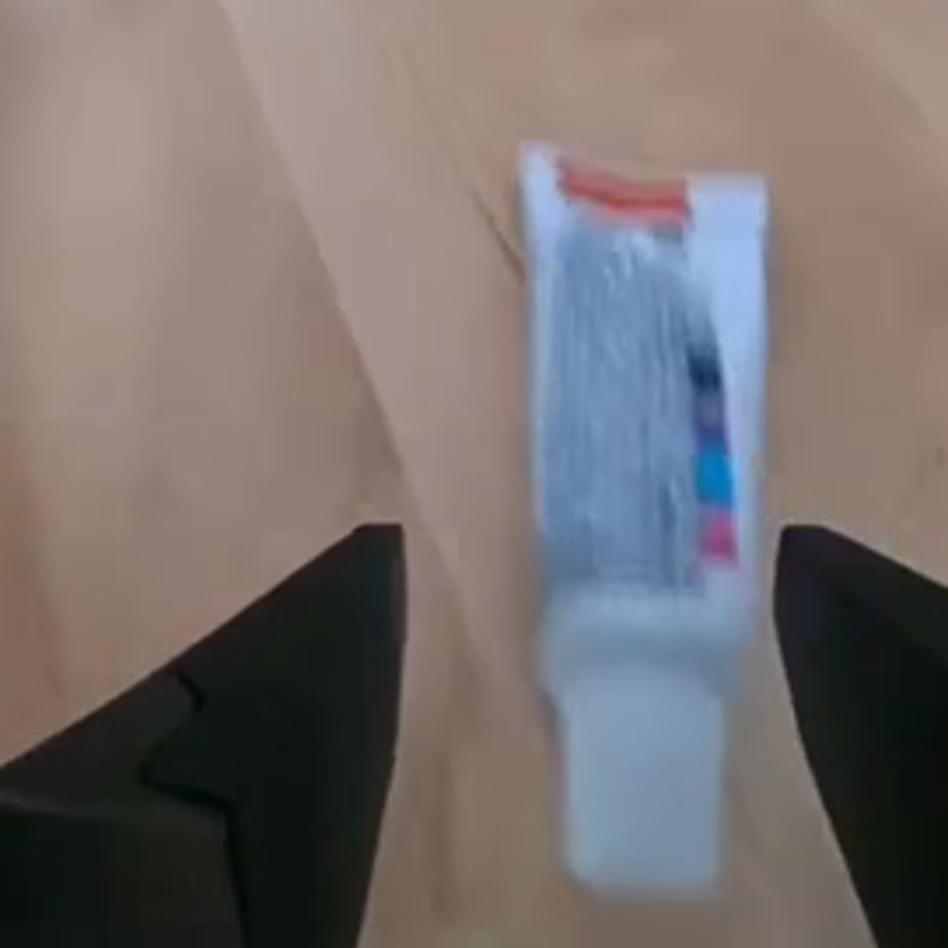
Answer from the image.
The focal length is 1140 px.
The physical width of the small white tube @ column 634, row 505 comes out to 27 mm.
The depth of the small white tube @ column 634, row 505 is 136 mm.
